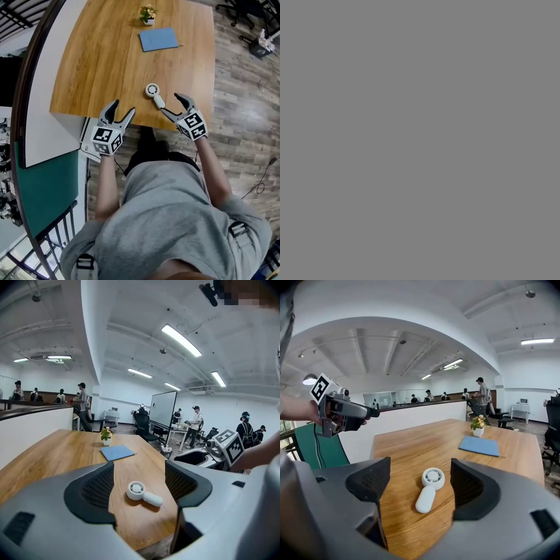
How big is the depth gap between point (442, 442) and the fan at (429, 487) (centimeters)? Digits only. -> 32.7
Which is closest to the camera between point (361, 419) and point (416, 347)? -> point (361, 419)
Who is nearer to the camera, point (473, 354) or point (415, 437)? -> point (415, 437)
Is point (495, 390) out past 200 cm from the camera? Return a boolean. -> true
How far off is point (427, 385) from whoever took this picture (centimeters)? Digits only. -> 617.2
Estimate the real-world distance between point (427, 385) and the fan at (429, 487). (in centimeters) Digits only. -> 667.4
